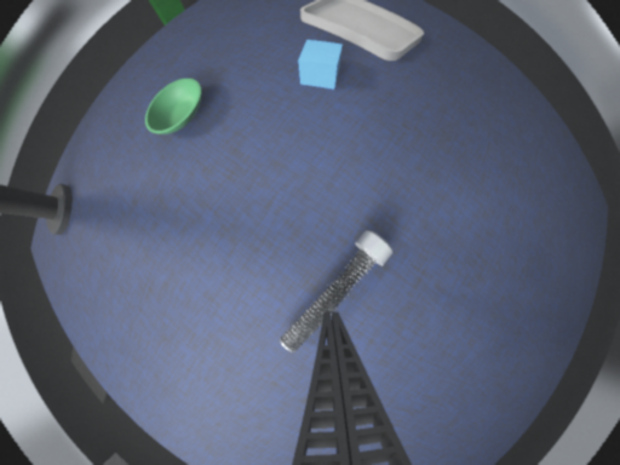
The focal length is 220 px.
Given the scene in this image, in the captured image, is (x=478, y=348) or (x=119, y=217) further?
(x=119, y=217)

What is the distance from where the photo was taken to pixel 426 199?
0.208 metres

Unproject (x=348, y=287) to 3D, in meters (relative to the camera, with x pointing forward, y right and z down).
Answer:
(0.183, 0.032, 0.046)

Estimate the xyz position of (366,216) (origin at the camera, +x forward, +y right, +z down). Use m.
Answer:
(0.209, 0.053, -0.016)

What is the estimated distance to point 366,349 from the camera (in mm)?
197

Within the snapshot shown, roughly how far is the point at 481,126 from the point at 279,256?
1.001ft

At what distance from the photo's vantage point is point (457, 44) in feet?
0.754

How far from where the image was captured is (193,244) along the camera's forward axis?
0.210 m

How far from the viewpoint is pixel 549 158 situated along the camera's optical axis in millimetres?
209

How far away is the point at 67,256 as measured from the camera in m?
0.215

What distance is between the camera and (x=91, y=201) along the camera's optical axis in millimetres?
220

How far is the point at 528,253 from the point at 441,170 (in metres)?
0.179

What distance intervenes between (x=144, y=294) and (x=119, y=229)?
0.092m

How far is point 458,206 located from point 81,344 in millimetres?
589

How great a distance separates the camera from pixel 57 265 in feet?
0.703
